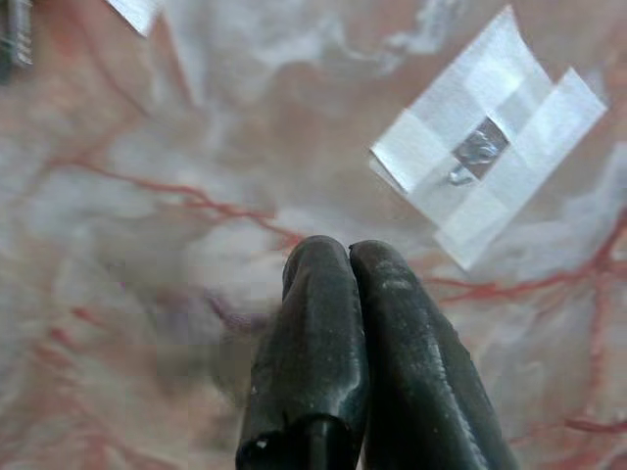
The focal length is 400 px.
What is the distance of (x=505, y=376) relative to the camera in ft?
0.977

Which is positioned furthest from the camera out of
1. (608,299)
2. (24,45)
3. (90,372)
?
(608,299)

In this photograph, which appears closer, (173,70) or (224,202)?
(173,70)

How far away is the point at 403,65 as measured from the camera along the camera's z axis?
0.193m

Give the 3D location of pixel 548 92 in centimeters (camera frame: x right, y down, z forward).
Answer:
(12.7, -7.4, 21.0)

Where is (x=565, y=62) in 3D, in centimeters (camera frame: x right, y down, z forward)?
(13.3, -8.7, 20.5)

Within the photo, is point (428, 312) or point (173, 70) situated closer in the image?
point (428, 312)

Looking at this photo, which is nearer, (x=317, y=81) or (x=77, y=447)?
(x=317, y=81)

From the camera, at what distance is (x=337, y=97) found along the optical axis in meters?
0.195

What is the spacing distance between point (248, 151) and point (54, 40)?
0.093 metres

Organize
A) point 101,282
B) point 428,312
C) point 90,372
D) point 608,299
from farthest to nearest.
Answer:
point 608,299 → point 90,372 → point 101,282 → point 428,312

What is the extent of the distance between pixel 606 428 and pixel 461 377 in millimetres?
368

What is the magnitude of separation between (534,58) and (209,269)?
20.7cm

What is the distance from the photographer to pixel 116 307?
0.747ft

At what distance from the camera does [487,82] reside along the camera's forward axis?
0.203m

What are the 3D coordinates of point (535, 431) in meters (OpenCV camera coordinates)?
(0.181, 0.164, 0.317)

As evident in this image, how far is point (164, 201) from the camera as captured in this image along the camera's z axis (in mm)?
204

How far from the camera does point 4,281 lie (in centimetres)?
21.2

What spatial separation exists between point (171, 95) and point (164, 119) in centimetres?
1.2

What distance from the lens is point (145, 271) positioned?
22.0 cm

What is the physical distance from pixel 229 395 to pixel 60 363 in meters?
0.106

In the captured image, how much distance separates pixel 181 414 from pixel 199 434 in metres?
0.023

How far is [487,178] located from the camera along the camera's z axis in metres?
0.225
